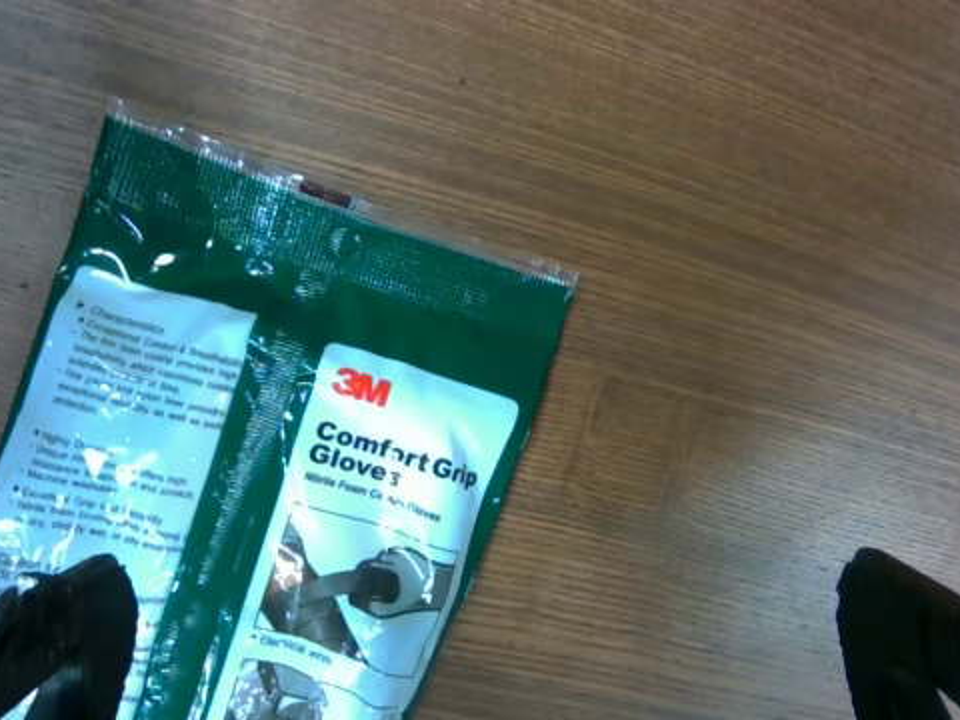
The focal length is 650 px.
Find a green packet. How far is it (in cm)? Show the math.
Location: (293, 357)
Endpoints: (25, 373), (483, 547)
Apparent size = √((483 − 25)² + (547 − 373)²) = 490 px
Physical size ≈ 14.2 cm
Depth = focal length × physical size / apparent size = 650 × 14.2 / 490 = 18.8 cm
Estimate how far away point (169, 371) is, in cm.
18.6
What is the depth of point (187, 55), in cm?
19.3
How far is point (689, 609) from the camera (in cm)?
22.5
